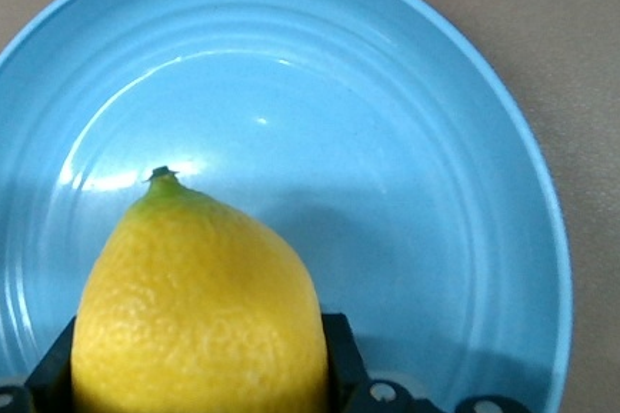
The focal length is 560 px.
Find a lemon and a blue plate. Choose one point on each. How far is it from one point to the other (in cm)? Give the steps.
Lemon: at (200, 363), depth ≈ 11.3 cm
Blue plate: at (310, 96), depth ≈ 17.2 cm
Gap across the image ≈ 6.5 cm
Depth gap = 17.2 − 11.3 = 5.9 cm
Total distance = √(gap across the image² + depth gap²) = √(6.5² + 5.9²) = 8.8 cm
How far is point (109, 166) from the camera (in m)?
0.193
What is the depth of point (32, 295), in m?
0.194
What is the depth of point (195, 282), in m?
0.121
